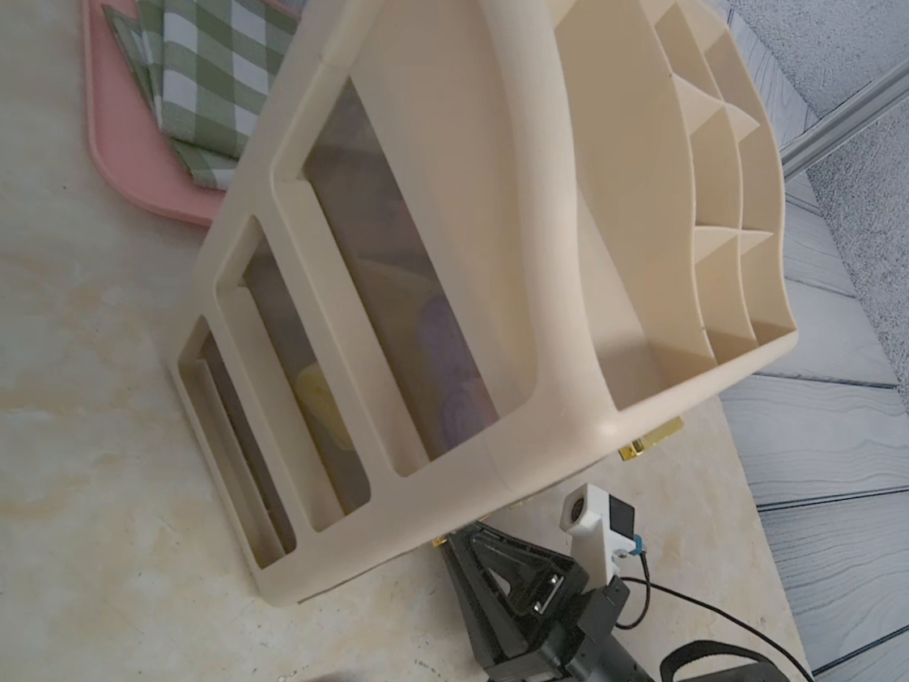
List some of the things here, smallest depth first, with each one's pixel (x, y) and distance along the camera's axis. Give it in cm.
- yellow object: [312, 389]; 23.5 cm
- green checkered cloth: [208, 168]; 34.9 cm

